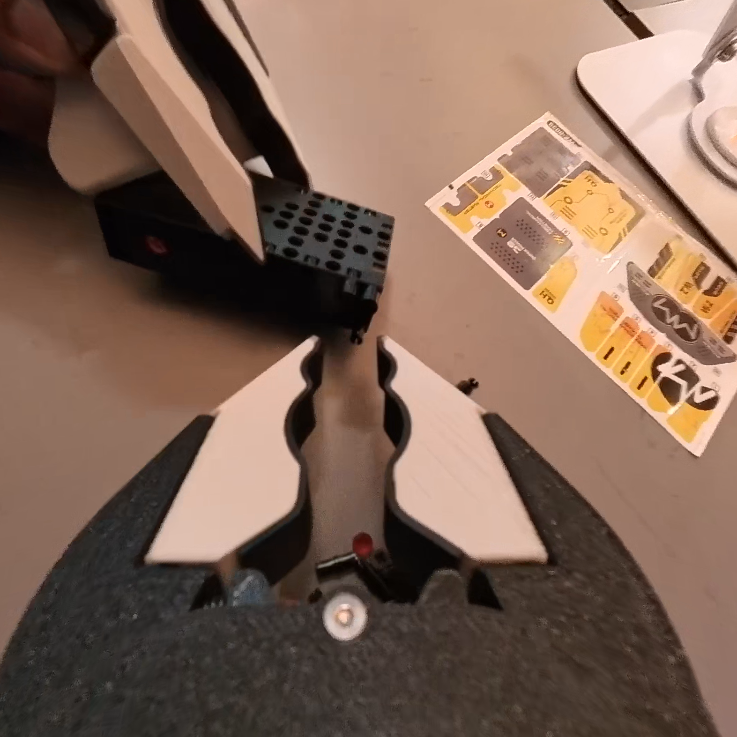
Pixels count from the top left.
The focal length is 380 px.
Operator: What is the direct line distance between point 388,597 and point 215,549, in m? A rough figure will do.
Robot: 0.10 metres or so.
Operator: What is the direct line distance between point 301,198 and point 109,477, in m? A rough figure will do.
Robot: 0.13 metres or so.
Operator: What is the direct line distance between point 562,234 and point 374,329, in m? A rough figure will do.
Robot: 0.13 metres or so.
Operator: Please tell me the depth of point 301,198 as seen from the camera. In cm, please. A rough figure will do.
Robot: Estimated at 16 centimetres.
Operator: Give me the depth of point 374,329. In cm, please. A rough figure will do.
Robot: Somewhere near 18 centimetres.
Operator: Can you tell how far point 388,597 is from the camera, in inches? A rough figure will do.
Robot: The depth is 5 inches.
